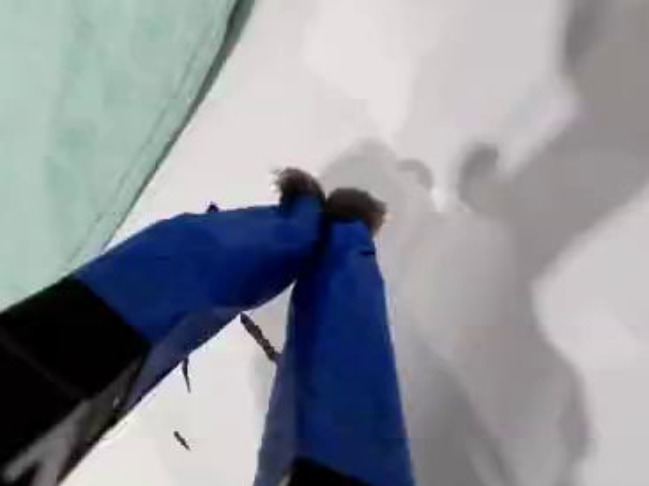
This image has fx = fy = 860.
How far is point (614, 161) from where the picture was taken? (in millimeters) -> 164 millimeters
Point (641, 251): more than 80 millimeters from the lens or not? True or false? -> true
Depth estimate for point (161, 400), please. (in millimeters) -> 226 millimeters
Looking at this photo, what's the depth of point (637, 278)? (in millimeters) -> 162 millimeters
